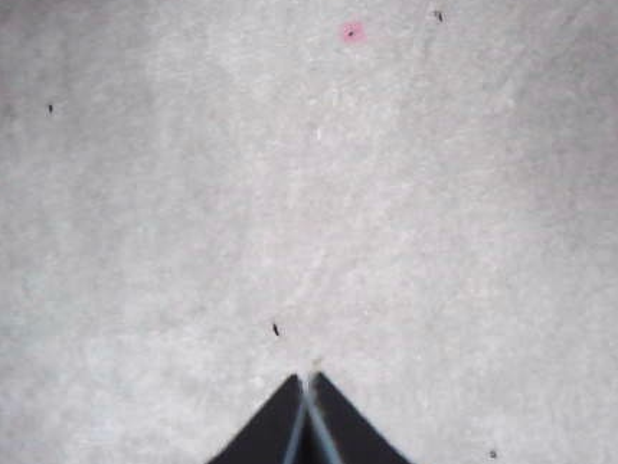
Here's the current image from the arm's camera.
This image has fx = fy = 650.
I need to know which is nearer the camera, the surface at <206, 149> or the surface at <532, 90>. -> surface at <532, 90>
Say whether the desk at <484, 208> is located less than 100mm from the camera that shot this. -> No.
Is the surface at <432, 352> more distant from the camera than 100mm? -> Yes.
Of the surface at <127, 49> and the surface at <483, 294>, which one is farther from the camera? -> surface at <127, 49>
